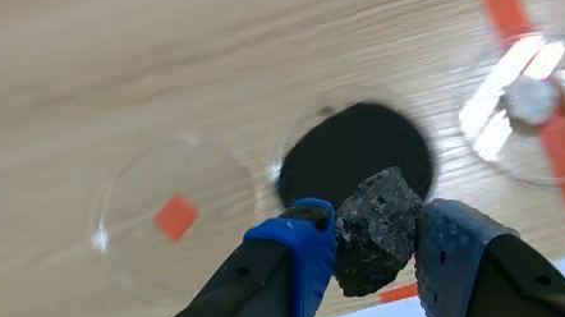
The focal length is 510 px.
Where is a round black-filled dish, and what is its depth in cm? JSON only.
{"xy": [364, 138], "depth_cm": 26.5}
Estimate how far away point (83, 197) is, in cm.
27.7
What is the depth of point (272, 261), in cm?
11.1
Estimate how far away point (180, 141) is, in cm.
28.0
